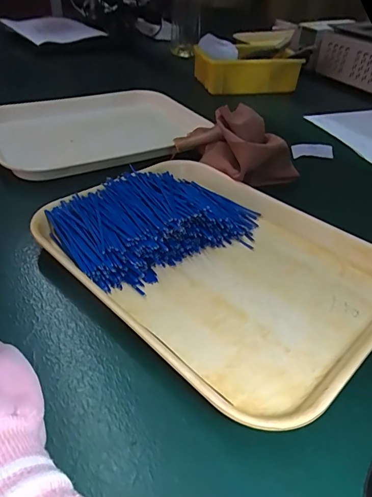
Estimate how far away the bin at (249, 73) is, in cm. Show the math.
Opposite edges: (194, 69), (297, 81)
True span ≈ 20.5 cm
Span in the image = √((297 - 194)² + (81 - 69)²) = 104 px
Focal length ≈ 390 px
Depth = focal length · true span / span in the image = 390 · 20.5 / 104 = 76.9 cm
